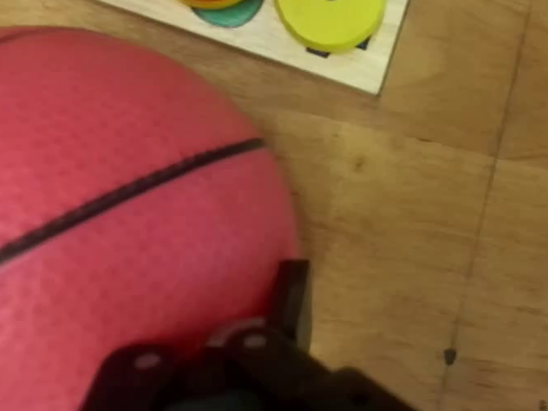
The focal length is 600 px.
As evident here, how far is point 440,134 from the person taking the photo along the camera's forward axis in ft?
0.698

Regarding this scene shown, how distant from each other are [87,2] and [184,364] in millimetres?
147

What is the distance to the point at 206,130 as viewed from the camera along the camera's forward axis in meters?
0.148

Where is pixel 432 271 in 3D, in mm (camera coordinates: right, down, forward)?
(59, 25, 218)

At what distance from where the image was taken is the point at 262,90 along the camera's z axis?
8.49 inches

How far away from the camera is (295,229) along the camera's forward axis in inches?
6.68

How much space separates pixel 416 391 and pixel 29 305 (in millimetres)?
151

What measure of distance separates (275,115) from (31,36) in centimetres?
9.0

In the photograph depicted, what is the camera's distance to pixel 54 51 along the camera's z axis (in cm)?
14.2

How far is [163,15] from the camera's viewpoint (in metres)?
0.204

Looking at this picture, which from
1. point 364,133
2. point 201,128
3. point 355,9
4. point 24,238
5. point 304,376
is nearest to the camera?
point 304,376

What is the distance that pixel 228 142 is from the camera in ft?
0.494

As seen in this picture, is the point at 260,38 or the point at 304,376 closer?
the point at 304,376

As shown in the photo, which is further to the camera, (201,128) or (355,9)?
(355,9)

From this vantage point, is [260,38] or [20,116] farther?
[260,38]

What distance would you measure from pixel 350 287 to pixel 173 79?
0.348ft

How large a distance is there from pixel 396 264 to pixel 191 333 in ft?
0.343

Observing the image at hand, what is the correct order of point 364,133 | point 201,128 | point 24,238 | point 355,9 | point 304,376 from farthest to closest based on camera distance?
point 364,133 > point 355,9 > point 201,128 > point 24,238 > point 304,376

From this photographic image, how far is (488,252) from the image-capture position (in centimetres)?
21.6

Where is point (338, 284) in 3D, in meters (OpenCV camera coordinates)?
(0.024, 0.029, 0.220)

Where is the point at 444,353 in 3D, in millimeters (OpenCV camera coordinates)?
(64, 56, 220)

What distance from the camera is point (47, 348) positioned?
0.403 ft

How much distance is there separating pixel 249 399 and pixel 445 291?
0.407 ft
